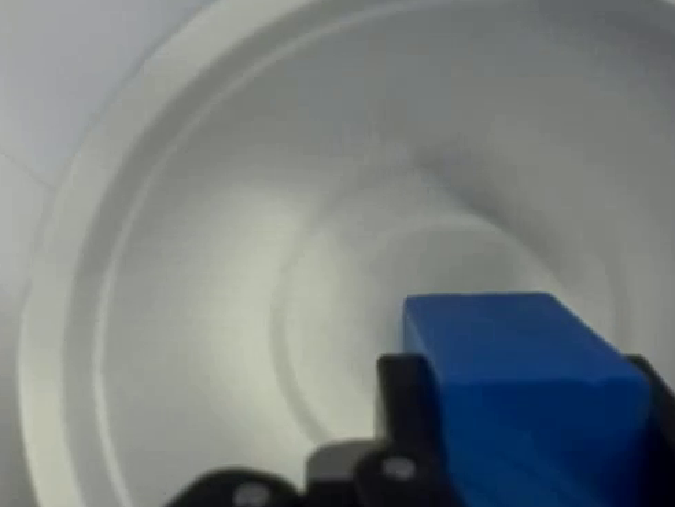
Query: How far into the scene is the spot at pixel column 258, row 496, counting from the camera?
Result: roughly 0.117 metres
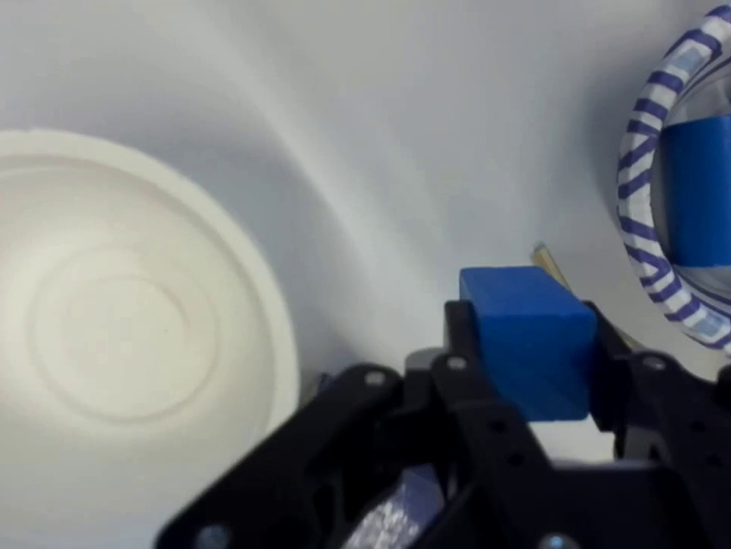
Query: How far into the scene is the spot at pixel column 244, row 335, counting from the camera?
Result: roughly 0.235 metres
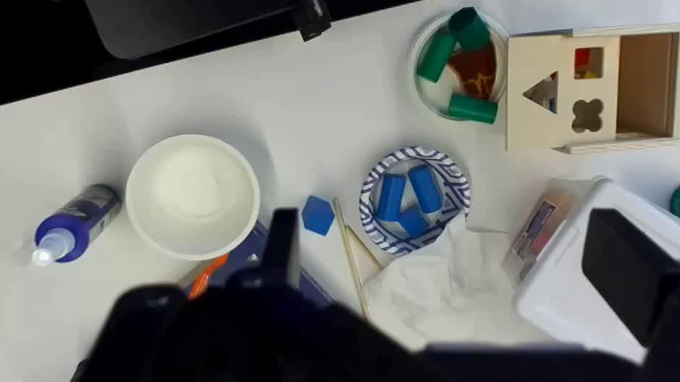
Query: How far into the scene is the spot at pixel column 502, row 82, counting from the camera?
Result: roughly 0.692 metres
